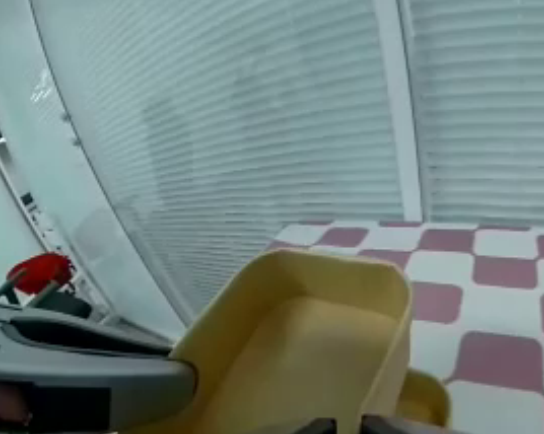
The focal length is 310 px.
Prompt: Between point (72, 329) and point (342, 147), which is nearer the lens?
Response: Point (72, 329).

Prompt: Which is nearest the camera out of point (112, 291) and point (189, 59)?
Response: Point (189, 59).

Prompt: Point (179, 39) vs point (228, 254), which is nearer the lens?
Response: Point (179, 39).

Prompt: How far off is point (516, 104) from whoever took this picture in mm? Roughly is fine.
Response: 331mm.

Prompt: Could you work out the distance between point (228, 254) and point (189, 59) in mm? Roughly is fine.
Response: 506mm.

